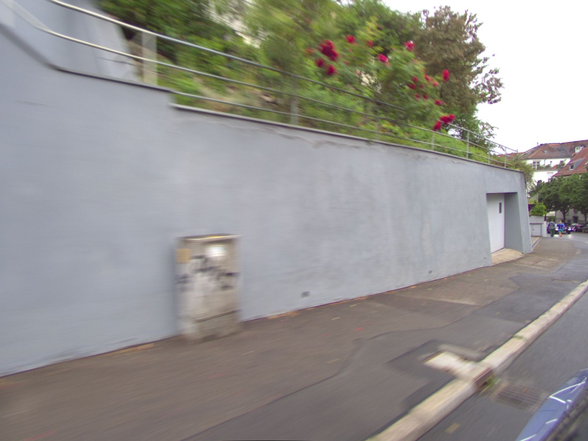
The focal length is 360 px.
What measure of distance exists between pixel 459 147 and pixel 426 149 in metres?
3.18

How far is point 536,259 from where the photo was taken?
13363mm

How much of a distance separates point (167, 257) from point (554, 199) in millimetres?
83152

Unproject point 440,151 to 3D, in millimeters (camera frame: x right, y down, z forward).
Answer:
(3477, -1597, 9027)

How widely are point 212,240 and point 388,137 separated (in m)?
5.68

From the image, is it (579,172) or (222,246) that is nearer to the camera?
(222,246)

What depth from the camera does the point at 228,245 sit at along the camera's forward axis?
4067 mm

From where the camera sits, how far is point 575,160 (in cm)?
7704

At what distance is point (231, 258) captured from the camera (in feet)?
13.5

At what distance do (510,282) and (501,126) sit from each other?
11005 mm

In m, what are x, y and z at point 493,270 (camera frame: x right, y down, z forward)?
(5.21, 1.26, 10.01)

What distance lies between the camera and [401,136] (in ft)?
28.0

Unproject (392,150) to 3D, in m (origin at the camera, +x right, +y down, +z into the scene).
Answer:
(1.96, -1.35, 7.46)

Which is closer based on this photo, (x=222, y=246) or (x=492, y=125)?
(x=222, y=246)

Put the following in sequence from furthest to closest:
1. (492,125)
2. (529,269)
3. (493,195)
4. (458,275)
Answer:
(492,125) > (493,195) > (529,269) > (458,275)

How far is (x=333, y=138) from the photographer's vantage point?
618cm

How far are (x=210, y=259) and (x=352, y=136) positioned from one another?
3839 mm

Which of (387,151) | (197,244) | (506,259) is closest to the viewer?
(197,244)

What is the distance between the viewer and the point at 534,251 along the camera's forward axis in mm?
16049

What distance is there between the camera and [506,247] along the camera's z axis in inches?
602

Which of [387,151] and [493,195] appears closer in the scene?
[387,151]

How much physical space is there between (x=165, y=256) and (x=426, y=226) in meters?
6.16

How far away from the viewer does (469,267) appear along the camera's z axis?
9.85 m
